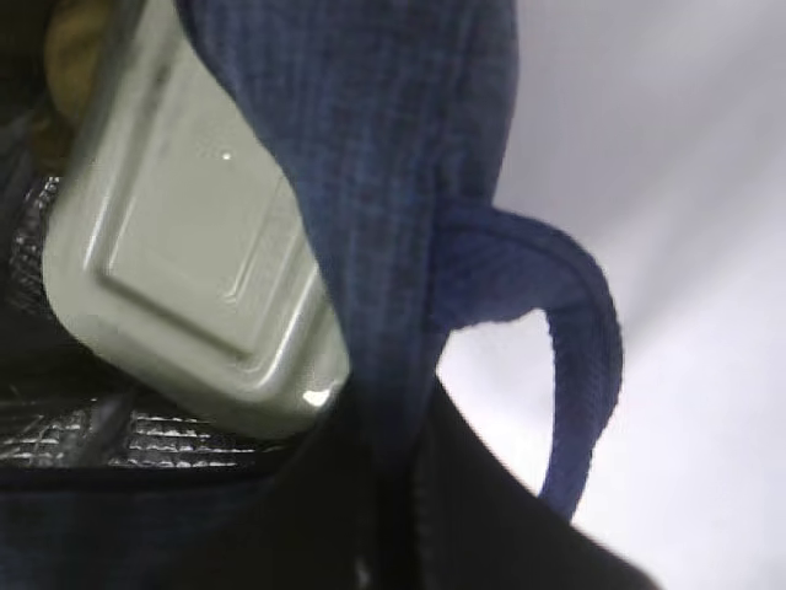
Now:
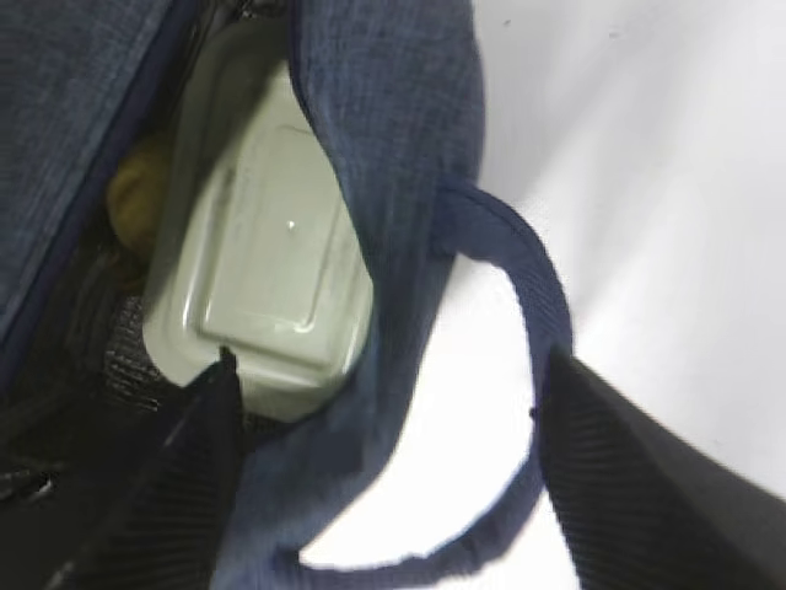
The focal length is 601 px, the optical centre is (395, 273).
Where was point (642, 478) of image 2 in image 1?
on the gripper
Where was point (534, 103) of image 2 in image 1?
out of view
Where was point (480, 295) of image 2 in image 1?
[760, 455]
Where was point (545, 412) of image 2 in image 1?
on the gripper
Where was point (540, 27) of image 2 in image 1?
out of view
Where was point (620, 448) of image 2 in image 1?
on the gripper
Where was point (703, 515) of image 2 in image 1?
on the gripper
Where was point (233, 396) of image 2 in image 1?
on the gripper
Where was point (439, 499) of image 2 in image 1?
out of view
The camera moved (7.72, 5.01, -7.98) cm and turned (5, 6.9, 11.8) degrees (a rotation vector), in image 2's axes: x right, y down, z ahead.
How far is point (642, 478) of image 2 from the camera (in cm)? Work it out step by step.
Match in image 1: it moves with the camera, so can't triangulate
Estimated depth ≈ 7.9 cm
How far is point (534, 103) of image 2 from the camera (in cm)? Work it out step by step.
Match in image 1: out of view, so can't triangulate
Estimated depth ≈ 30.4 cm
